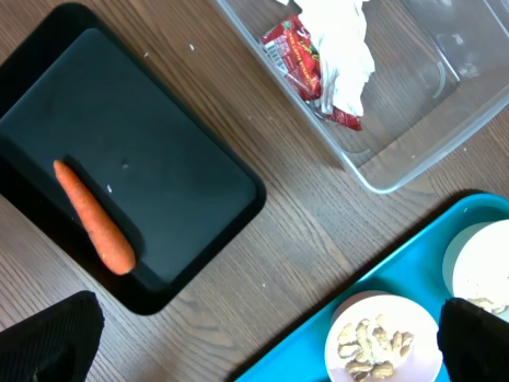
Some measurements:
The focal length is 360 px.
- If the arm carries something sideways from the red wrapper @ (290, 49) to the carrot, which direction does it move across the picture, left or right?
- left
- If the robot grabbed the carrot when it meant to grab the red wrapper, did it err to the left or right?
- left
